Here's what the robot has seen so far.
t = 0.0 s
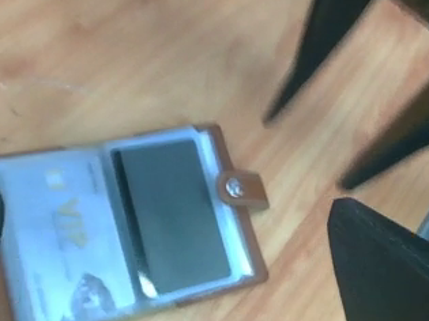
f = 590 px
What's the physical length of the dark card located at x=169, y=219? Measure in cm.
About 8.3 centimetres

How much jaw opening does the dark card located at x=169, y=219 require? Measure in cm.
About 5.0 centimetres

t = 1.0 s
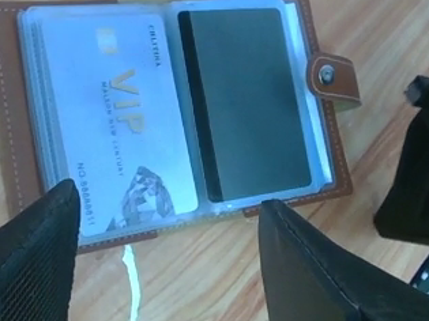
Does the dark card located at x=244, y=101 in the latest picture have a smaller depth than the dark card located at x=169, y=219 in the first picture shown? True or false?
True

